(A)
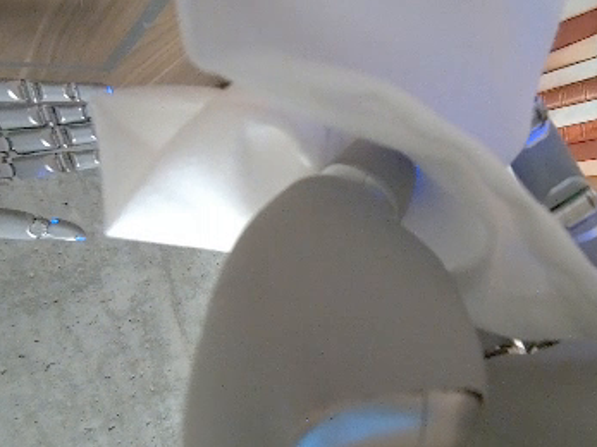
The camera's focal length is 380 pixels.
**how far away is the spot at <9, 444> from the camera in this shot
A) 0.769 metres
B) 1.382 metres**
A

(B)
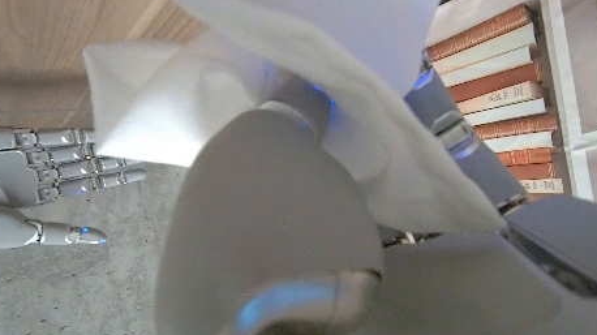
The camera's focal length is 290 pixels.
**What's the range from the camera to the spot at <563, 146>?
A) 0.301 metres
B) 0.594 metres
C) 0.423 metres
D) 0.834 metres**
A

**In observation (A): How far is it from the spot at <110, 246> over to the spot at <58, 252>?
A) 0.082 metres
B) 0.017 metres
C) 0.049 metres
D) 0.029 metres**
A

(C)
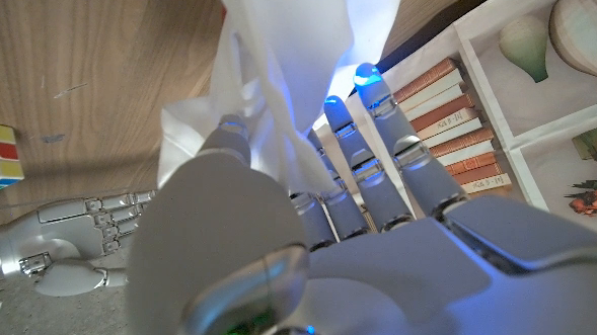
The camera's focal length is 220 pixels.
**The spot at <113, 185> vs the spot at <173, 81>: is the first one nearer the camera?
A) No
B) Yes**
A

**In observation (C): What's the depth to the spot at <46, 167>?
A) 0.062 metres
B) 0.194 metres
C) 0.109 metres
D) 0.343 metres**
D

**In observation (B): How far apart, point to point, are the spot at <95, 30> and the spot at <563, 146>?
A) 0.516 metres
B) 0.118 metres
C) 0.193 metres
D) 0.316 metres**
A

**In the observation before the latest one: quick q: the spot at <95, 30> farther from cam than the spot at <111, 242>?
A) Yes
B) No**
B

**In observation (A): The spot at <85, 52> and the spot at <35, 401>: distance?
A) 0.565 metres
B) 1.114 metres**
A

